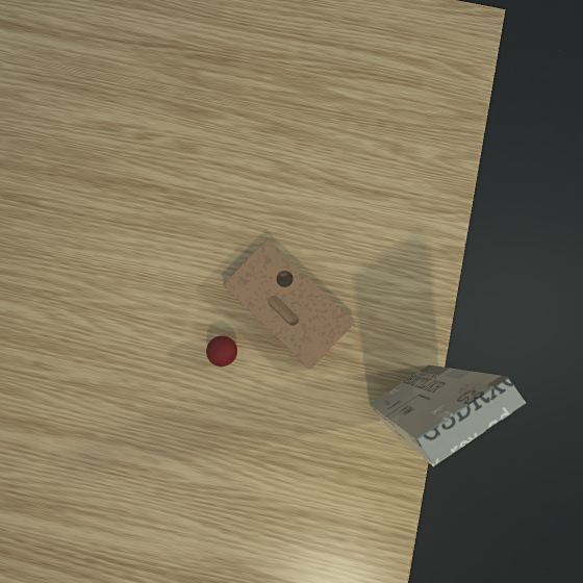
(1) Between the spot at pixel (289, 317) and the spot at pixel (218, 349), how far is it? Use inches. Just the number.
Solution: 3
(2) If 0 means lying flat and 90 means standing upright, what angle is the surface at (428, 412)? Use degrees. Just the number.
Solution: 90
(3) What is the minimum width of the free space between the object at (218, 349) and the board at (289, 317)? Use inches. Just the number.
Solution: 1
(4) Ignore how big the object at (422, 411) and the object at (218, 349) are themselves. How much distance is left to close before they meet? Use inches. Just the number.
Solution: 5
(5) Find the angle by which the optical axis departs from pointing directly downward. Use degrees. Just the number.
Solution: 7
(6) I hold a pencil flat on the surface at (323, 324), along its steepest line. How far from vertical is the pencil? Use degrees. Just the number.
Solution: 90
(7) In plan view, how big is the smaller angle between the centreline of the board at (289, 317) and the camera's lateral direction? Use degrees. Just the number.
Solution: 44
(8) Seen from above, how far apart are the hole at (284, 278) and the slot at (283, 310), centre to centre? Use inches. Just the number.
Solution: 1
